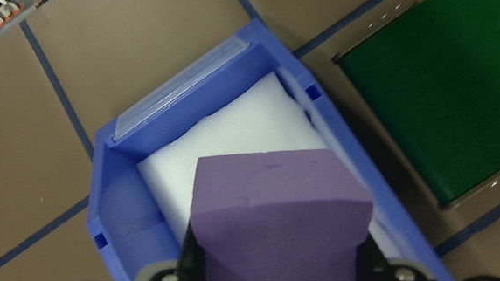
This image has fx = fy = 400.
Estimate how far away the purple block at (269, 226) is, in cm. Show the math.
True size ~ 5.7 cm
Opposite edges: (192, 226), (367, 226)
Apparent size = 367 - 192 = 175 px
Distance = focal length * true size / apparent size = 400 * 5.7 / 175 = 13.0 cm
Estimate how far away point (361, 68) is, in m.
0.353
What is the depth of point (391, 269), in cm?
11.5
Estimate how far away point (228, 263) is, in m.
0.136
